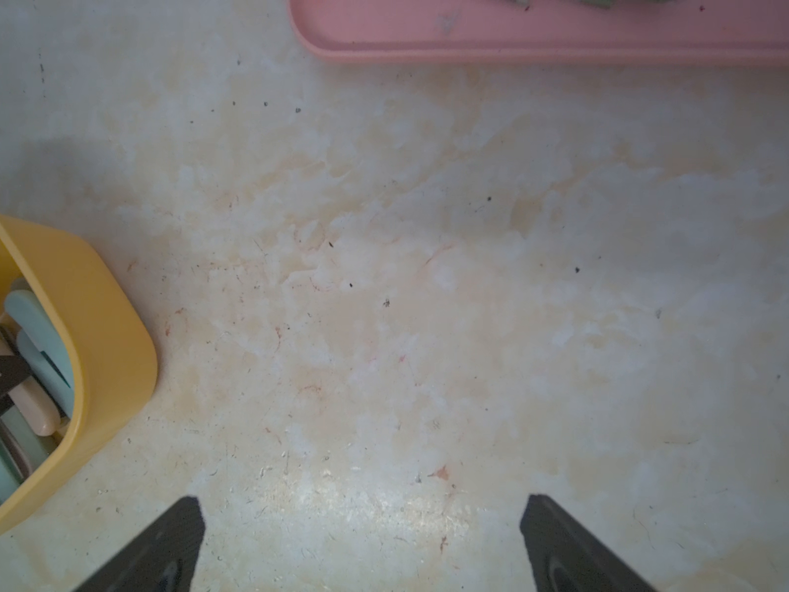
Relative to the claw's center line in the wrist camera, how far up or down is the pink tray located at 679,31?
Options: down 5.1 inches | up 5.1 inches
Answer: up 5.1 inches
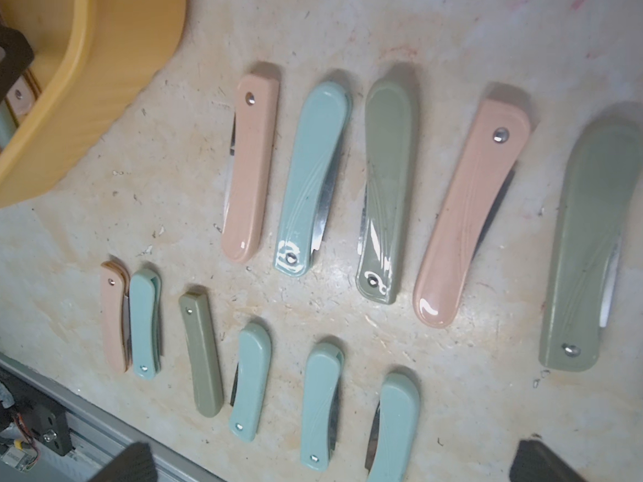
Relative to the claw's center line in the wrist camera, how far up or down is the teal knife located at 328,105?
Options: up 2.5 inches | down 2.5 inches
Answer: up 2.5 inches
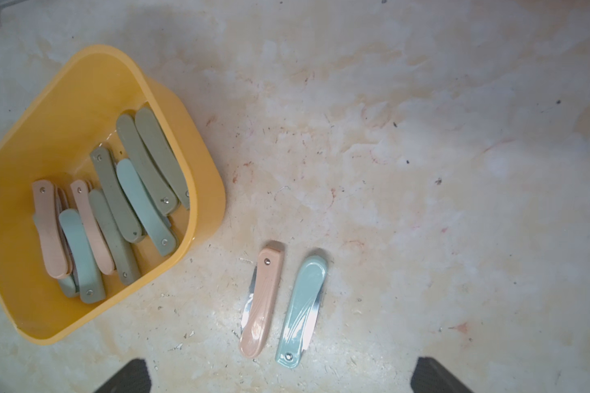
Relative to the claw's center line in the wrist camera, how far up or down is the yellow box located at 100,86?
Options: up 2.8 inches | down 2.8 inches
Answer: up 2.8 inches
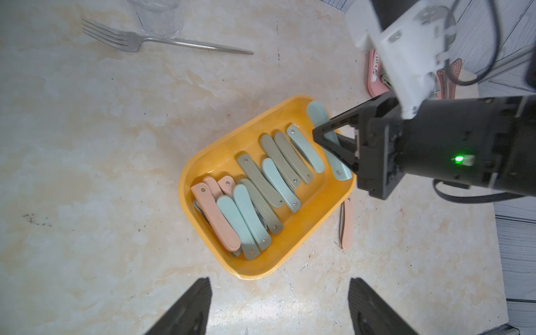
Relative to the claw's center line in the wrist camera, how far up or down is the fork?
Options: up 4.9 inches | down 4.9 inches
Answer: up 4.9 inches
